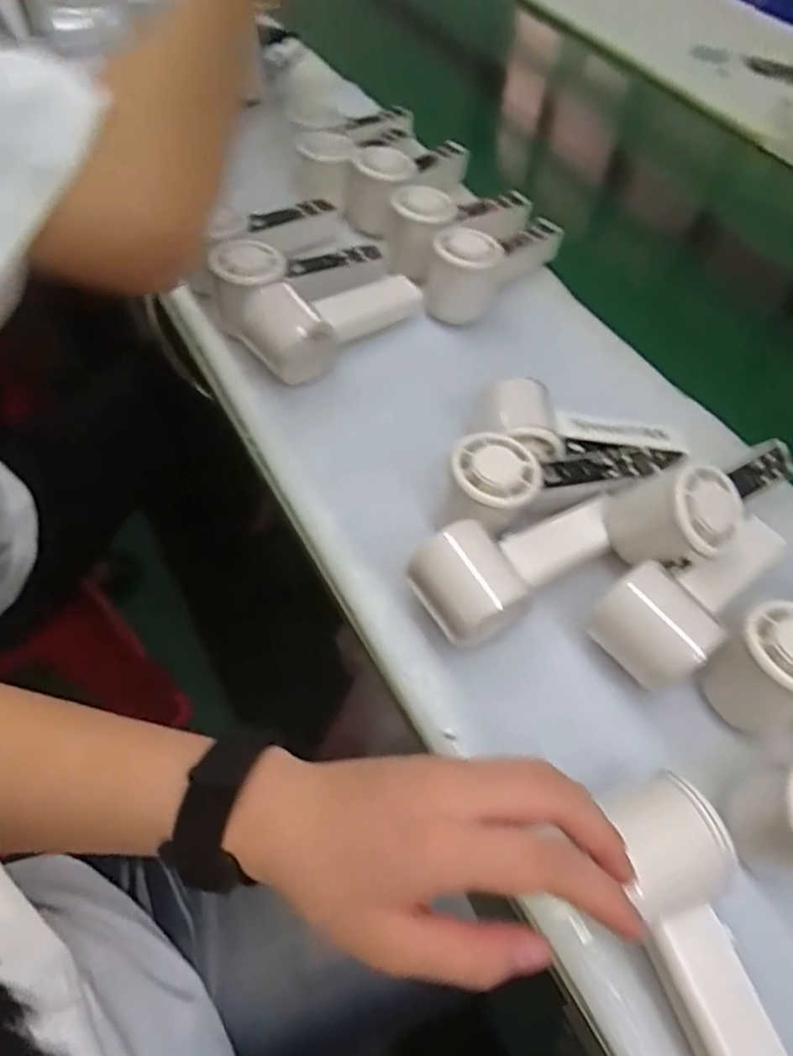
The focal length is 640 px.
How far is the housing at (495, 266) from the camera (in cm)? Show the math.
Edges: (428, 315), (545, 219)
True span ≈ 13.5 cm
Span in pixels = sqrt((545 - 428)^2 + (315 - 219)^2) = 151 px
Depth = focal length * true span / span in pixels = 640 * 13.5 / 151 = 57.2 cm
